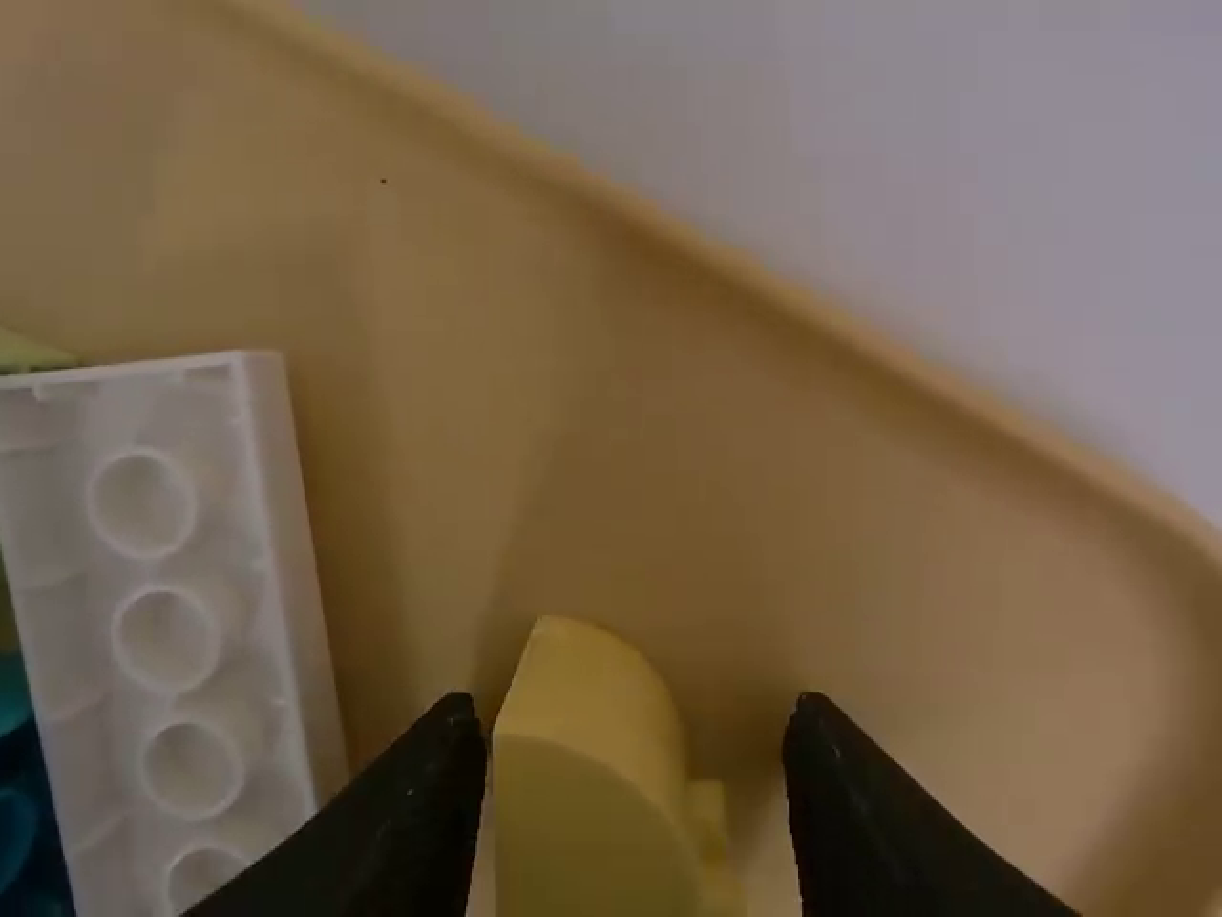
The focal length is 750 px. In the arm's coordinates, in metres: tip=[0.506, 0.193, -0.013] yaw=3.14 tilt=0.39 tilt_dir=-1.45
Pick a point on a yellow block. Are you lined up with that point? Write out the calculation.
Yellow block: at (596, 765)
Where the gripper would land: (631, 736)
Gap right in the picture ≈ -0.002 m
Gap up in the picture ≈ 0.007 m (as if seen from straight overhead; perspective puts the point's pixel below the landing spot)
Picture right, in the arm's axes = (cos(yaw), sin(yaw)) = (cos(3.14), sin(3.14)) = (-1.000, 0.002)
Picture up, in the arm's axes = (-sin(yaw), cos(yaw)) = (-0.002, -1.000)
Move = gap right · picture right + gap up · picture up = -0.002 · (-1.000, 0.002) + 0.007 · (-0.002, -1.000) = (0.002, -0.007) m
Goal = tip + move = (0.506, 0.193) + (0.002, -0.007) = (0.508, 0.186) m
Distance to move = √(0.002² + (-0.007)²) = 0.007 m
Lined up (within 0.02 m)? 0.007 < 0.02, so yes
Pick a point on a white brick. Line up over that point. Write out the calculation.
White brick: at (287, 574)
Where the gripper would land: (631, 736)
Gap right in the picture ≈ -0.038 m
Gap up in the picture ≈ 0.023 m
Picture right, in the arm's axes = (cos(yaw), sin(yaw)) = (cos(3.14), sin(3.14)) = (-1.000, 0.002)
Picture up, in the arm's axes = (-sin(yaw), cos(yaw)) = (-0.002, -1.000)
Move = gap right · picture right + gap up · picture up = -0.038 · (-1.000, 0.002) + 0.023 · (-0.002, -1.000) = (0.038, -0.023) m
Goal = tip + move = (0.506, 0.193) + (0.038, -0.023) = (0.544, 0.170) m
Distance to move = √(0.038² + (-0.023)²) = 0.044 m
Already lined up (within 0.02 m)? 0.044 ≥ 0.02, so no
